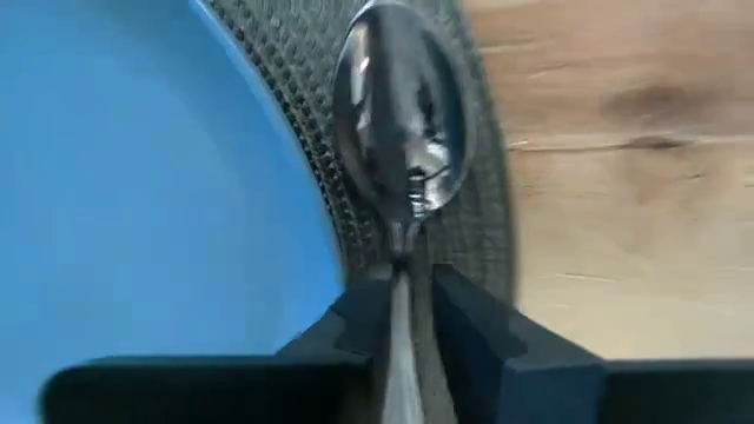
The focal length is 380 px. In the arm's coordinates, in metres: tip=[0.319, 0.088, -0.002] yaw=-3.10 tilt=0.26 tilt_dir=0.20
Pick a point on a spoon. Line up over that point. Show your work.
Spoon: pixel (401, 112)
Where the gripper would land: (413, 278)
Gap right in the image ~ -0.003 m
Gap up in the image ~ 0.047 m
Image right, in the arm's axes = (cos(yaw), sin(yaw)) = (cos(-3.10), sin(-3.10)) = (-0.999, -0.042)
Image up, in the arm's axes = (-sin(yaw), cos(yaw)) = (0.042, -0.999)
Move = gap right * image right + gap up * image up = -0.003 * (-0.999, -0.042) + 0.047 * (0.042, -0.999) = (0.005, -0.047) m
New position = tip + move = (0.319, 0.088) + (0.005, -0.047) = (0.324, 0.041) m
Length of the move = sqrt(0.005**2 + (-0.047)**2) = 0.047 m
Lined up already (within 0.02 m)? 0.047 >= 0.02, so no
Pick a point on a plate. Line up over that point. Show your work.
Plate: pixel (141, 200)
Where the gripper would land: (413, 278)
Gap right in the image ~ -0.095 m
Gap up in the image ~ 0.013 m
Image right, in the arm's axes = (cos(yaw), sin(yaw)) = (cos(-3.10), sin(-3.10)) = (-0.999, -0.042)
Image up, in the arm's axes = (-sin(yaw), cos(yaw)) = (0.042, -0.999)
Move = gap right * image right + gap up * image up = -0.095 * (-0.999, -0.042) + 0.013 * (0.042, -0.999) = (0.095, -0.009) m
New position = tip + move = (0.319, 0.088) + (0.095, -0.009) = (0.414, 0.079) m
Length of the move = sqrt(0.095**2 + (-0.009)**2) = 0.095 m
Lined up already (within 0.02 m)? 0.095 >= 0.02, so no
